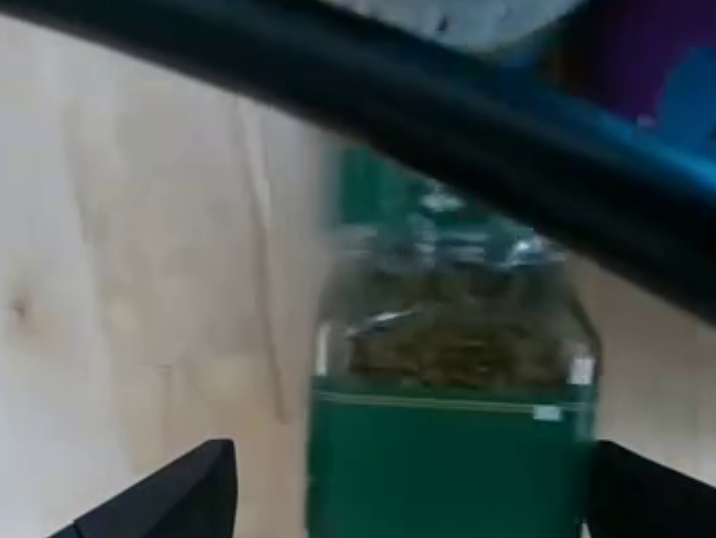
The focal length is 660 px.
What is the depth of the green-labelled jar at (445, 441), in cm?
9.8
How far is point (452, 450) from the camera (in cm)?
9.8
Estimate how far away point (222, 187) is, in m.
0.177
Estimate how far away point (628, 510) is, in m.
0.090
